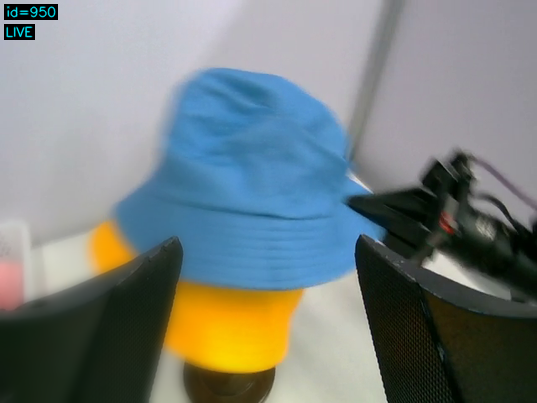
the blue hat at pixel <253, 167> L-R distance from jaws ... Left by 1.2 cm.
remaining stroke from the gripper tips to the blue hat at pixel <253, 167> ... 9.8 cm.
